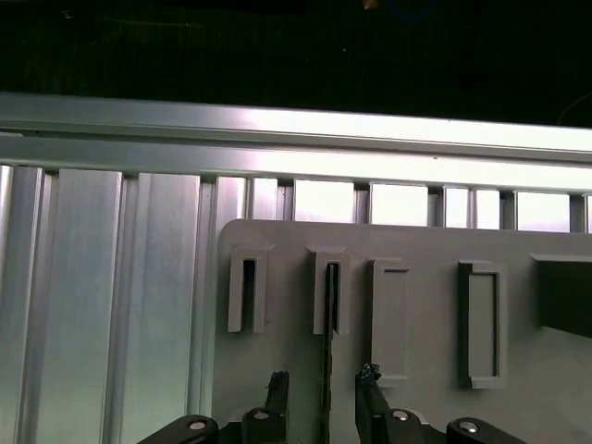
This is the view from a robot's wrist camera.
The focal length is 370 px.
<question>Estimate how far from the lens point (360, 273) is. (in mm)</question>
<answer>180 mm.</answer>
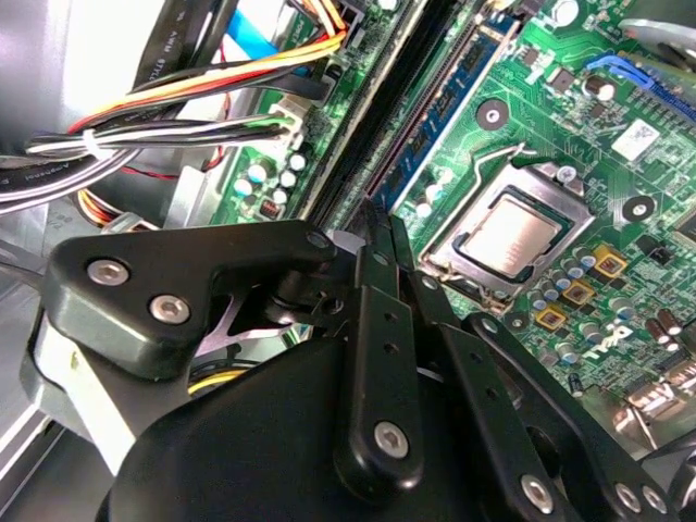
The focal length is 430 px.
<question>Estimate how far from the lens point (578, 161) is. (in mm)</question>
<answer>169 mm.</answer>
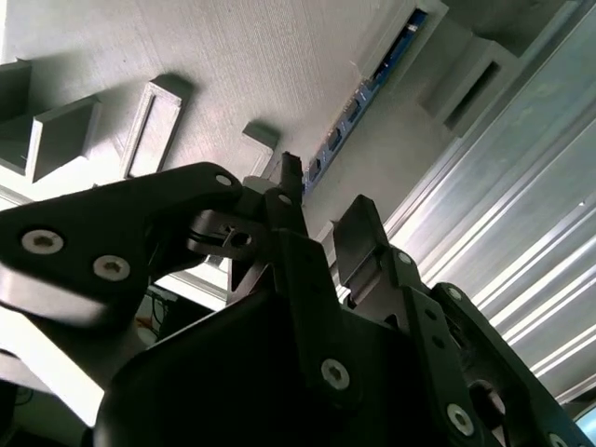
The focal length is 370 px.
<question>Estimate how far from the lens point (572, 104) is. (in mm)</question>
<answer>170 mm.</answer>
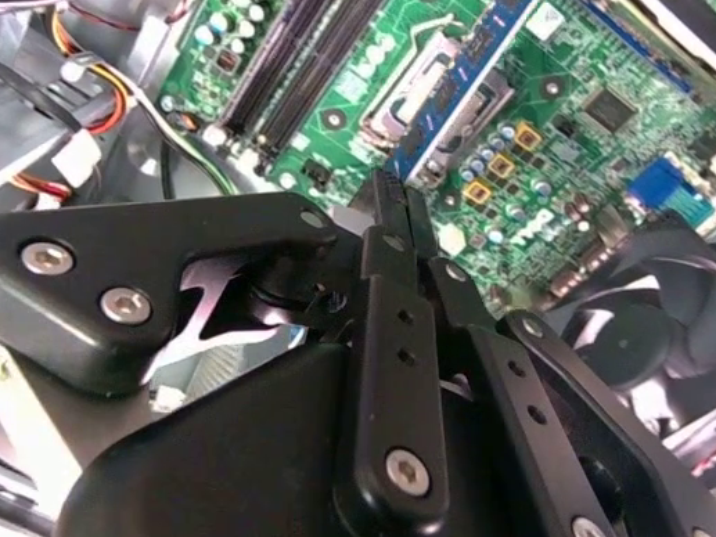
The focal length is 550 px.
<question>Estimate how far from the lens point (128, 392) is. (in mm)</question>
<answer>76 mm.</answer>
